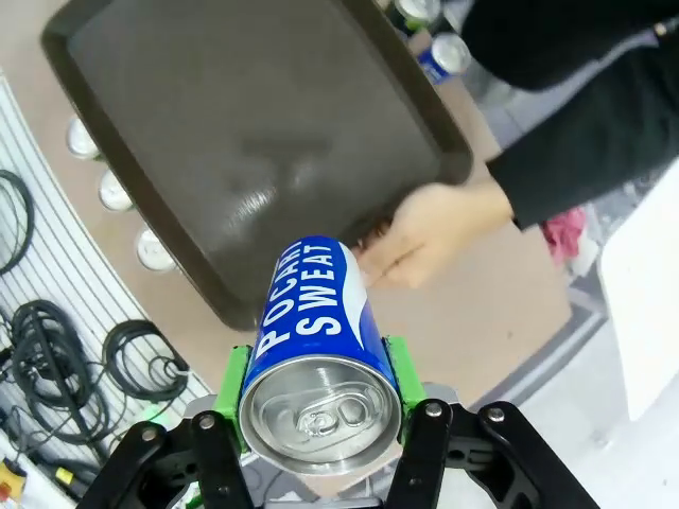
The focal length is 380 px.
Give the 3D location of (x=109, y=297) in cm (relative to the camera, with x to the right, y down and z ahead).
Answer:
(-43.7, 6.4, 64.2)

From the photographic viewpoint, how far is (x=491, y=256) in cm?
60.4

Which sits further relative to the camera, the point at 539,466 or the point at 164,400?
the point at 164,400

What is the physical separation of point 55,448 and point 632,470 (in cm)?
180.3

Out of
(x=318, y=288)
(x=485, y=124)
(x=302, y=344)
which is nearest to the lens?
(x=302, y=344)

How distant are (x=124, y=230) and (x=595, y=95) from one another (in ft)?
1.941

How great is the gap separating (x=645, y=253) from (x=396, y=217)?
0.789 metres

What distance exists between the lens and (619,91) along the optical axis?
0.247 metres

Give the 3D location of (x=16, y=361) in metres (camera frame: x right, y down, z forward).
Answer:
(-0.675, 0.203, 0.581)

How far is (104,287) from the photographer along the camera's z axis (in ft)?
2.088

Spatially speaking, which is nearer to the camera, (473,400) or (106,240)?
(106,240)

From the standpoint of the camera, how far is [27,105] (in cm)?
42.5

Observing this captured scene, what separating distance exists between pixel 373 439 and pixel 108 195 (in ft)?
1.243

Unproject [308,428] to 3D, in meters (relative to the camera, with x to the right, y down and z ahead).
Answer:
(-0.010, 0.051, 0.112)

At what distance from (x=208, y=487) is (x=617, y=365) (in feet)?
6.486

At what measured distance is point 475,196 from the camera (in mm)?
305

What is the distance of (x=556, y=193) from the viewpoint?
11.47 inches

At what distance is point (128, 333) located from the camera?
2.134ft

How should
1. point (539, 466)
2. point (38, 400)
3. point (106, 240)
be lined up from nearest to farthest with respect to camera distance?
point (539, 466)
point (106, 240)
point (38, 400)

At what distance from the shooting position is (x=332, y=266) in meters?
0.166

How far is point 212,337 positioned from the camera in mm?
548

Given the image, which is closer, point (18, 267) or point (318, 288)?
point (318, 288)
